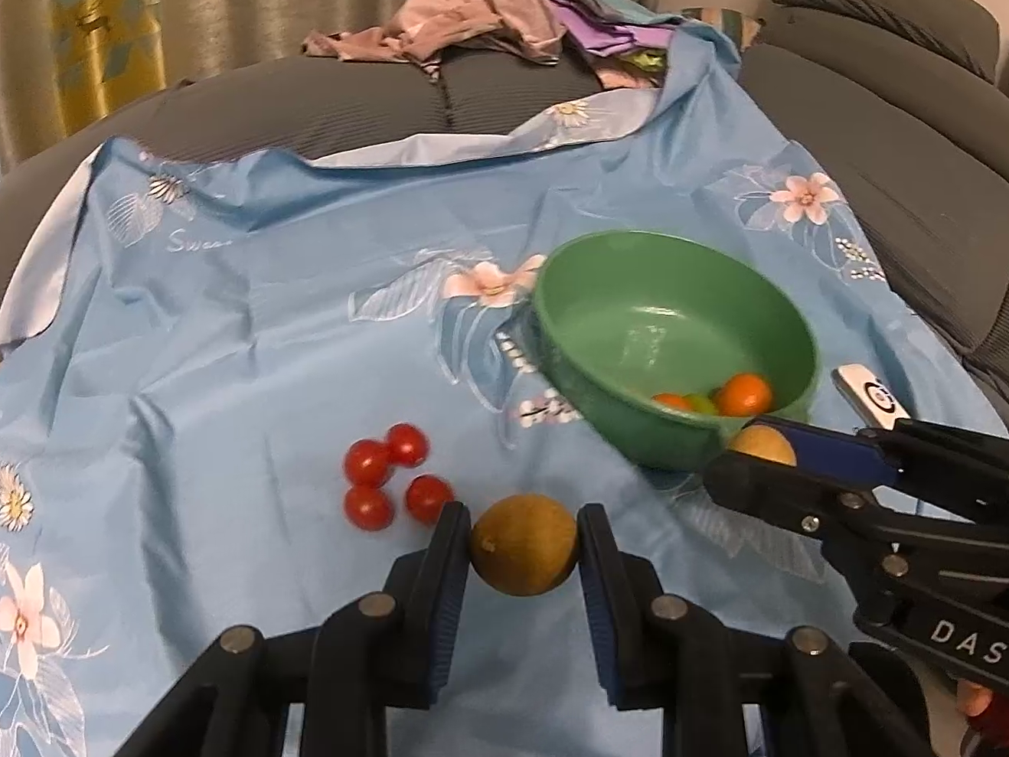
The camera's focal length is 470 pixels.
[request] Say someone nudges the orange fruit seen at (746, 394) straight toward the middle of the picture. Would it slide right or left?
[reply] Left
[request] Turning the picture 90 degrees anticlockwise into portrait, which half would hold the blue flowered cloth seen at (206, 328), the top or bottom?
[reply] Bottom
[request] Switching this landscape shot to portrait by rotating it 90 degrees to the left, is the round yellow-brown fruit seen at (525, 540) below or above the orange fruit seen at (746, 394)?
[reply] Below
